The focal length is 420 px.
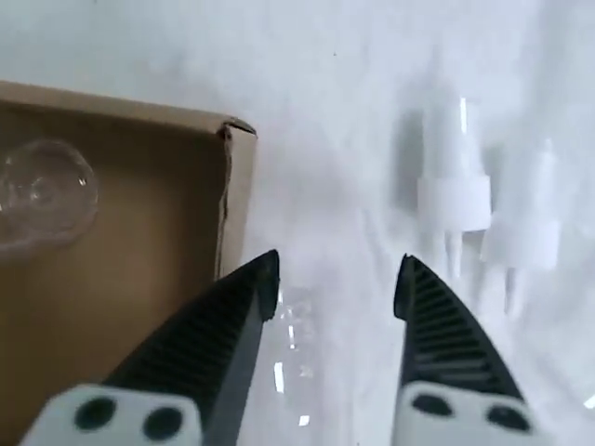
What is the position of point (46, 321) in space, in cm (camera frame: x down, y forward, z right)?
(4.1, 17.0, -9.8)

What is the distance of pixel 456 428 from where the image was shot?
0.073 meters

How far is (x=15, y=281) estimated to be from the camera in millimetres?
168

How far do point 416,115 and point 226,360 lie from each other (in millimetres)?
108

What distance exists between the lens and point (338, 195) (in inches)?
6.24

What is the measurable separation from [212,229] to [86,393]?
8.6cm

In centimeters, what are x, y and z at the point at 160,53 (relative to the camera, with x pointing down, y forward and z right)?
(-6.0, 15.5, -4.8)

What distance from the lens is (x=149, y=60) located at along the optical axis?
0.509 ft

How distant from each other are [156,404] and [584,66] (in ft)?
0.533

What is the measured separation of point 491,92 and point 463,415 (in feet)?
0.379

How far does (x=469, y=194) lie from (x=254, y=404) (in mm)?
115

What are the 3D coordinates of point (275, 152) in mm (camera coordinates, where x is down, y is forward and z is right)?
(-24, 156, -6)

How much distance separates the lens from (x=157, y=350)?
0.096m

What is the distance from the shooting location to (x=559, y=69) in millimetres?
143

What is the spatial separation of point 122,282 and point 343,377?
3.71 inches

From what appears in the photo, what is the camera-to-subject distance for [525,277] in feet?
0.511

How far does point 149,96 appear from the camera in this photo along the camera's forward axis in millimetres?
156

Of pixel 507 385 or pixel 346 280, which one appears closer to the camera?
pixel 507 385

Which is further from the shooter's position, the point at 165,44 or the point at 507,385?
the point at 165,44

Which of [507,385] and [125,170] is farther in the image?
[125,170]

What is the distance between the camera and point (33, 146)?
15.9cm
